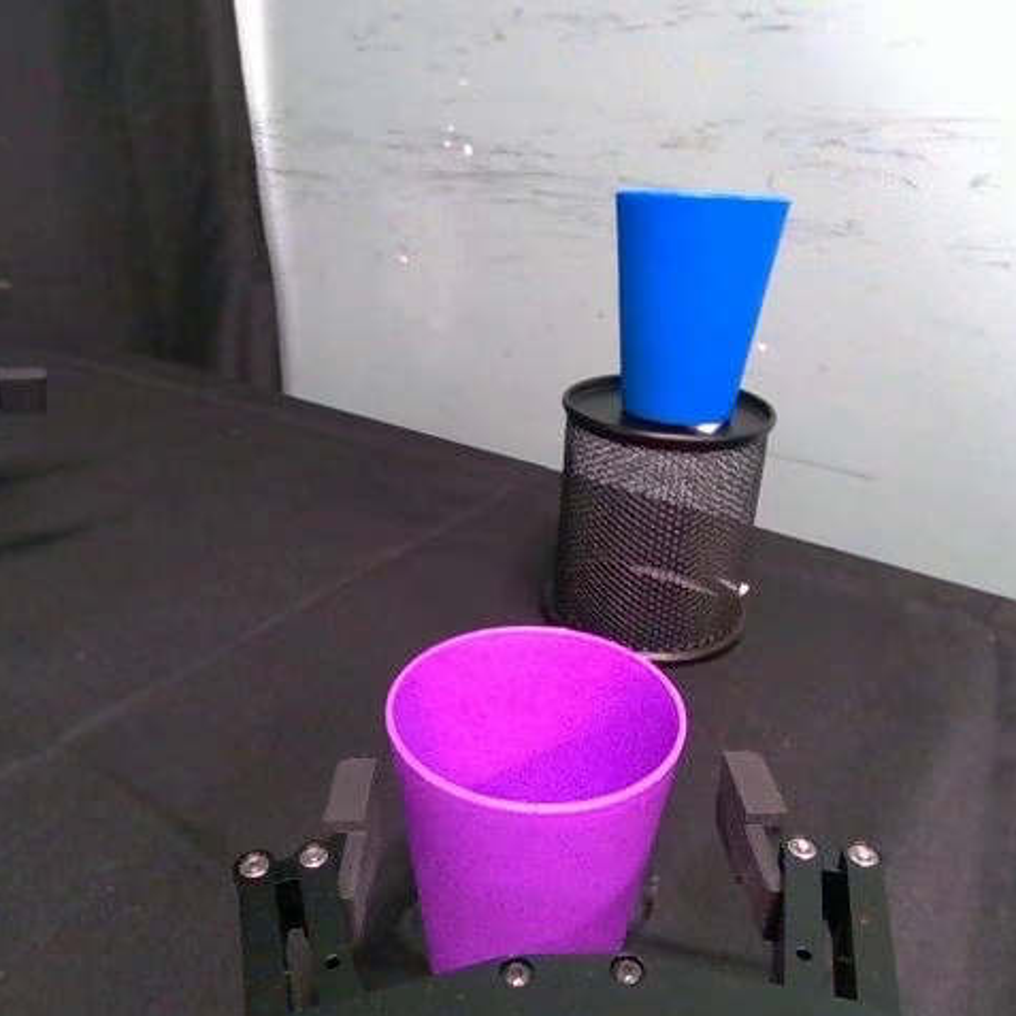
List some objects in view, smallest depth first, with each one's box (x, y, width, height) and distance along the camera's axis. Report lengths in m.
- purple cup: [386, 626, 300, 347], 0.218 m
- blue cup: [616, 190, 174, 238], 0.292 m
- black mesh pen holder: [545, 377, 230, 285], 0.319 m

